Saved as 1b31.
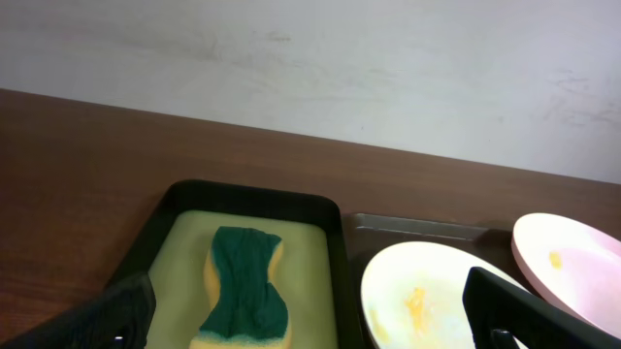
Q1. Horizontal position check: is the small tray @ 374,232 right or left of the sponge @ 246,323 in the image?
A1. right

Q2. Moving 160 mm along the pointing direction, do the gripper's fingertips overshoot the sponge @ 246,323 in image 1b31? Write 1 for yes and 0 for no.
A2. 1

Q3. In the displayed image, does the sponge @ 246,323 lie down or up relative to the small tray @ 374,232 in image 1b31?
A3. down

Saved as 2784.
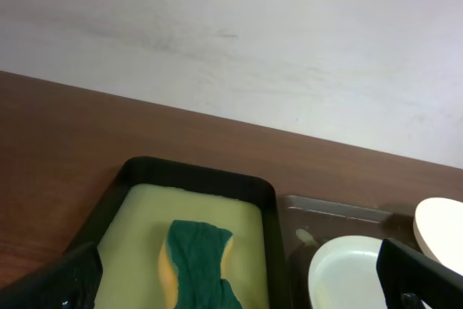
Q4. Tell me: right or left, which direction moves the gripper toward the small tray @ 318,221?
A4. right

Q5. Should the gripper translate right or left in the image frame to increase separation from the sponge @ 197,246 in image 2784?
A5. right

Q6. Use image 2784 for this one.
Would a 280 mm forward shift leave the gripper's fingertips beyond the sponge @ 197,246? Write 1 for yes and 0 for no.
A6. 1

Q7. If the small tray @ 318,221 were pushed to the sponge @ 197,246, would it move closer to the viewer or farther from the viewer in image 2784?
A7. closer

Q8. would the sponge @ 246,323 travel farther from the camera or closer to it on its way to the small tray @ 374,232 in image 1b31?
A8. farther

